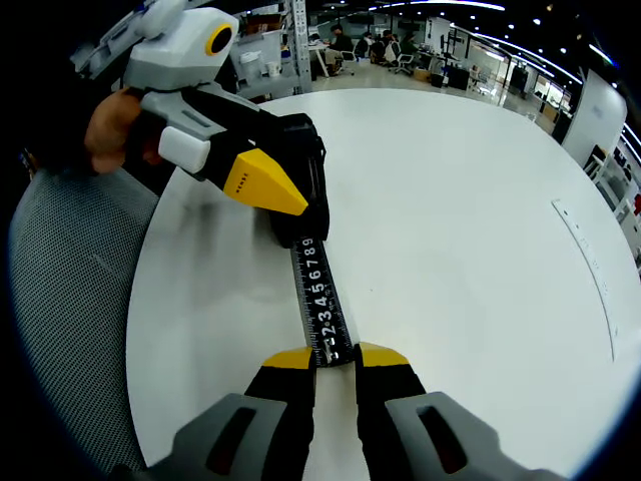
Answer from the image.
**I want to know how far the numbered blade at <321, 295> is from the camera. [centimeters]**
13.1 centimeters

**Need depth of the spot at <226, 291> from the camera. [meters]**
0.153 meters

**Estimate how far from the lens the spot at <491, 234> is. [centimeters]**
16.6 centimeters

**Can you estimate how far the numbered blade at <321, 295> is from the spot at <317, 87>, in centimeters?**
355.5 centimeters

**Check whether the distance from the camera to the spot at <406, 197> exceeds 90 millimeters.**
Yes

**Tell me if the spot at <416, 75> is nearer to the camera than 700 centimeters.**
Yes

